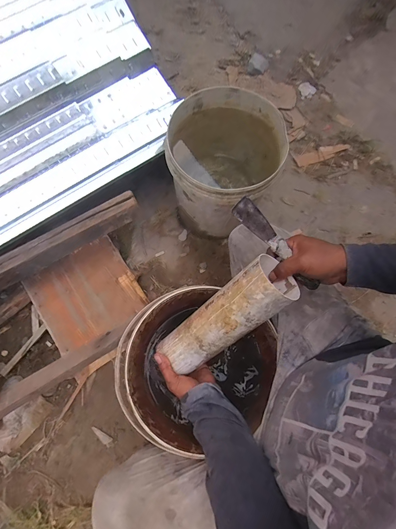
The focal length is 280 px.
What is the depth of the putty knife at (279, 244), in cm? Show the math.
Edges: (238, 201), (314, 290)
Actual size parallel to the image plane ≈ 19.2 cm
Apparent size = sqrt((314 - 238)^2 + (290 - 201)^2) = 117 px
Distance = focal length * actual size / apparent size = 280 * 19.2 / 117 = 45.9 cm
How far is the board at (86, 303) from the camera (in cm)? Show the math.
Edges: (41, 319), (130, 270)
Actual size parallel to the image plane ≈ 31.8 cm
Apparent size = sqrt((130 - 41)^2 + (319 - 270)^2) = 102 px
Distance = focal length * actual size / apparent size = 280 * 31.8 / 102 = 87.3 cm
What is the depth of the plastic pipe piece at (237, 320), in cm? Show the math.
Edges: (178, 374), (291, 277)
Actual size parallel to the image plane ≈ 26.5 cm
Apparent size = sqrt((291 - 178)^2 + (374 - 277)^2) = 149 px
Distance = focal length * actual size / apparent size = 280 * 26.5 / 149 = 49.8 cm
